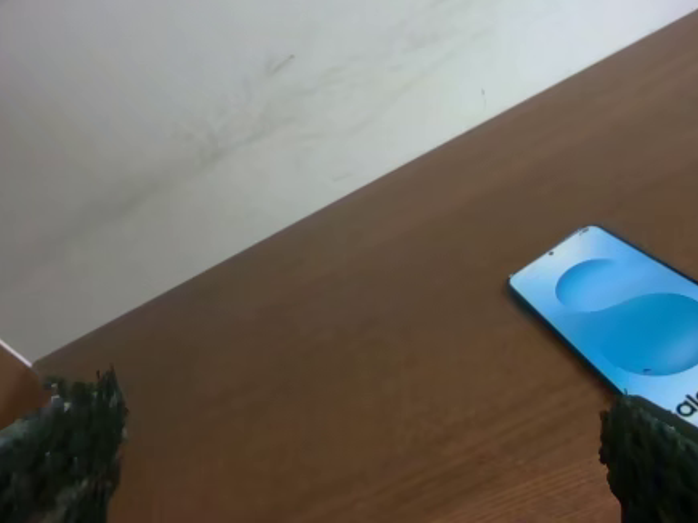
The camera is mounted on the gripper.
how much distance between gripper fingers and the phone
8.8 inches

